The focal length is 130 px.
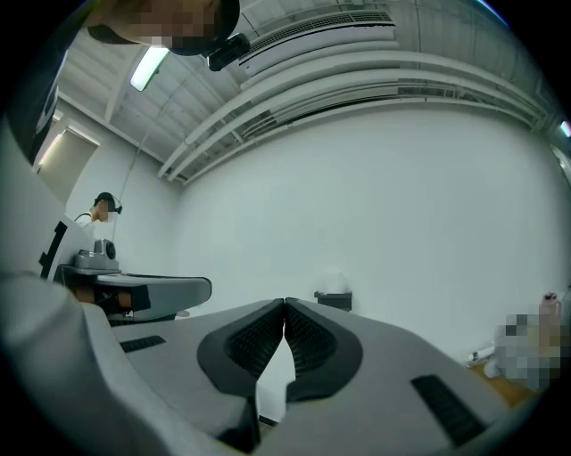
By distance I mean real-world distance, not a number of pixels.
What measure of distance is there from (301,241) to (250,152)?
1.258 metres

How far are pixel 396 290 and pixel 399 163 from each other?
0.746 meters

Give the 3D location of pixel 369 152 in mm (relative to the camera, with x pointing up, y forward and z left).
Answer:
(517, 777, -573)

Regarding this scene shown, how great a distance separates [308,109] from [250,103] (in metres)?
0.601

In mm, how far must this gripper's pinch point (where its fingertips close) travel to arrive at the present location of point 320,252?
628

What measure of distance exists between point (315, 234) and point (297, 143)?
0.896m

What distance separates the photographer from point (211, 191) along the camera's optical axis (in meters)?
1.498

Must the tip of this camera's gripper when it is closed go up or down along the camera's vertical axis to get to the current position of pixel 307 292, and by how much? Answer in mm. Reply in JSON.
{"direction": "down", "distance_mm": 287}

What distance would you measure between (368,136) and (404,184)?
19.88 inches

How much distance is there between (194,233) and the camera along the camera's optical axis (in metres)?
1.343

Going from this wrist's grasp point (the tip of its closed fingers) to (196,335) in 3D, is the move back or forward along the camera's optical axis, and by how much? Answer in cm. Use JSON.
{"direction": "back", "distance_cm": 5.7}

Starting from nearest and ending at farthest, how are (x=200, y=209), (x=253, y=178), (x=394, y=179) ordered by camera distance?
(x=394, y=179), (x=253, y=178), (x=200, y=209)

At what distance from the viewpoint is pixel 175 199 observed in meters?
1.931

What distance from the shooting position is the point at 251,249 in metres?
0.916

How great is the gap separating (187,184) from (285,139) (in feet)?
6.335

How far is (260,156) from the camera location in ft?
4.254

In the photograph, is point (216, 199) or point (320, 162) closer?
point (320, 162)

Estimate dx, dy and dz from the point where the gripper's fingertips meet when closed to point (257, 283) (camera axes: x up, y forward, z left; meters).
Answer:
(-0.304, 0.695, 0.179)

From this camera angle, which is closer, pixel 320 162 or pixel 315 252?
pixel 315 252

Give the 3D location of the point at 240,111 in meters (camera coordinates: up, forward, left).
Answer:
(1.254, 1.153, 0.504)

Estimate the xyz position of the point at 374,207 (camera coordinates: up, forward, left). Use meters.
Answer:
(0.110, 0.655, -0.474)

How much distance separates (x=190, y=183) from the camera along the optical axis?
1.975 m

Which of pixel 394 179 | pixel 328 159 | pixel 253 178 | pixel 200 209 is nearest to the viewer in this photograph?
pixel 394 179

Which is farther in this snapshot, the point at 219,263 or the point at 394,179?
the point at 219,263

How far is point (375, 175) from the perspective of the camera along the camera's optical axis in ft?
2.327

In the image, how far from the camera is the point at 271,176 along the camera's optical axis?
1.095 meters

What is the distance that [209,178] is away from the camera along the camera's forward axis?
1664mm
